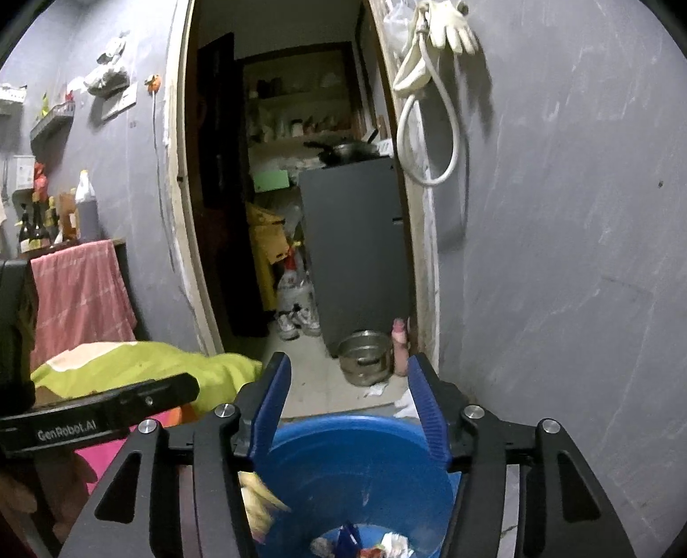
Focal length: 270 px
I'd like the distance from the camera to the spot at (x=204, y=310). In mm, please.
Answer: 768 mm.
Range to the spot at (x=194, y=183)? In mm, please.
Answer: 760 mm.
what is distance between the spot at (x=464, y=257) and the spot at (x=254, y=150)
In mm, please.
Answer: 1678 mm.
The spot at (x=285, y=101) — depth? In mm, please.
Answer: 1728 mm.
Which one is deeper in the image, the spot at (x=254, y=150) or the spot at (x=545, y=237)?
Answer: The spot at (x=254, y=150).
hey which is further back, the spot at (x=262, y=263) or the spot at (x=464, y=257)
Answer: The spot at (x=262, y=263).
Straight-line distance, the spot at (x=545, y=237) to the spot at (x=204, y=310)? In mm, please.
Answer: 900 mm.
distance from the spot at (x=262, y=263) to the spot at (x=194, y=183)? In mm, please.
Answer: 909 mm.
